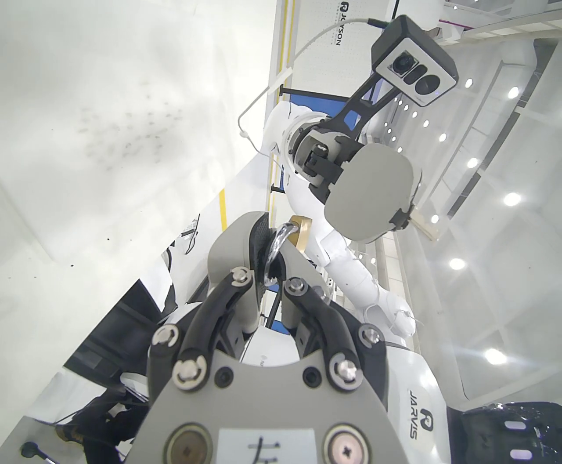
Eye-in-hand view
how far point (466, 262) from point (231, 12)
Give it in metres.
5.510 m
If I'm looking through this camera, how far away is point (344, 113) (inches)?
8.7 in
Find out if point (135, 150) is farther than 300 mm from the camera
No
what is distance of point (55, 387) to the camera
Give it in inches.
18.9 in
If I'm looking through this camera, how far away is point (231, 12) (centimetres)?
30.9 cm
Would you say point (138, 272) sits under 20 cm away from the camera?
No
